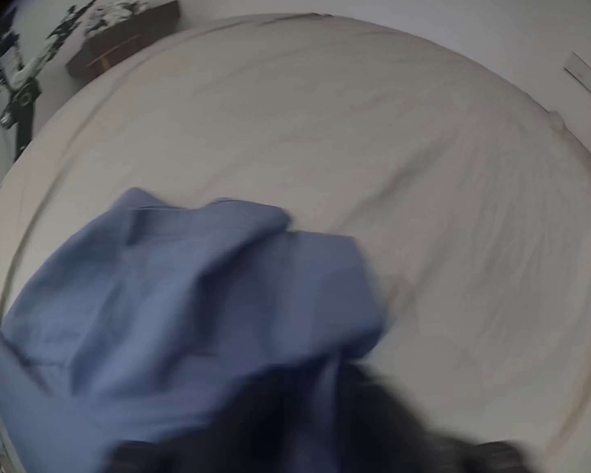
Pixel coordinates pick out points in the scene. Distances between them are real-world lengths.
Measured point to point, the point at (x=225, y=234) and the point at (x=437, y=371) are 13.7 cm apart.
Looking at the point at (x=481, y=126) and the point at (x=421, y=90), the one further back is the point at (x=421, y=90).
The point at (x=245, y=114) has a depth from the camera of 21.4 cm.
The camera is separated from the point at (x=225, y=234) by 12.6 cm.
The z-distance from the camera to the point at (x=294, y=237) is 13.1 cm.
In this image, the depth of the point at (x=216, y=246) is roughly 12.1 cm.
